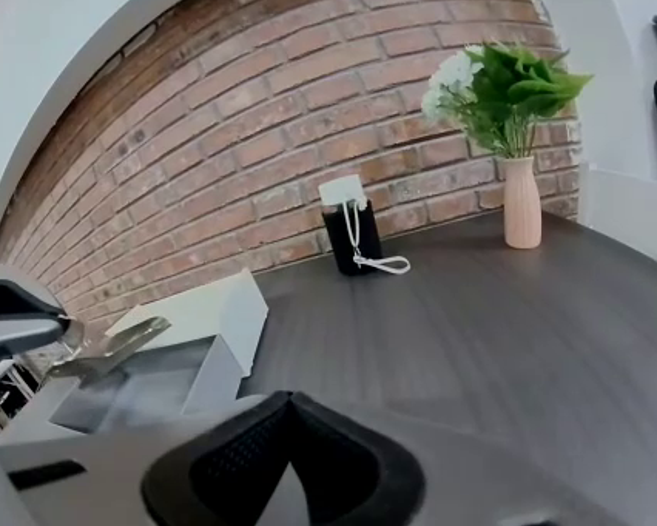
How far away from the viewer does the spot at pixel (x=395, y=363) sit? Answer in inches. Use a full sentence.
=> In this image, the depth of the spot at pixel (x=395, y=363) is roughly 8.1 inches.
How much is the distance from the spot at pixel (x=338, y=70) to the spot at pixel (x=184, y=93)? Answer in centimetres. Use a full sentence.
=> The vector from the spot at pixel (x=338, y=70) to the spot at pixel (x=184, y=93) has a length of 33.8 centimetres.
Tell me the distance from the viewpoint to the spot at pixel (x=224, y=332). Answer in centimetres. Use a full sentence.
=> From the viewpoint of this photo, the spot at pixel (x=224, y=332) is 21.4 centimetres away.
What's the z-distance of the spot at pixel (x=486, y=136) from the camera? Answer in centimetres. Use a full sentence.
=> The spot at pixel (x=486, y=136) lies at roughly 27.5 centimetres from the camera.
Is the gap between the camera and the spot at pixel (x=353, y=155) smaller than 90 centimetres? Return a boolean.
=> true
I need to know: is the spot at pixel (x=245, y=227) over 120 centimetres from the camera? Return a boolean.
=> false
